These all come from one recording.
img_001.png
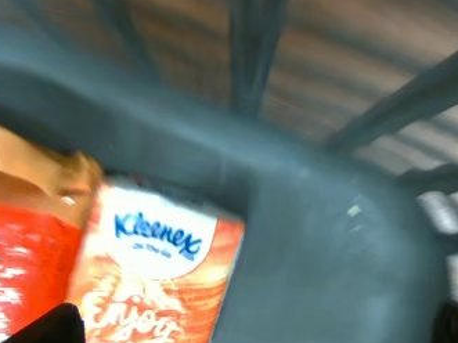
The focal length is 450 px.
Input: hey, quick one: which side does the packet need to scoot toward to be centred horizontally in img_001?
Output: right
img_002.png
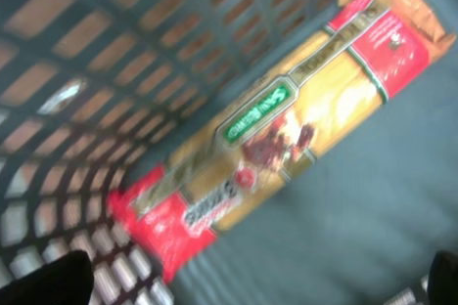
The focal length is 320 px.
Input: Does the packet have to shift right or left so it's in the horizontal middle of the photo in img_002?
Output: left
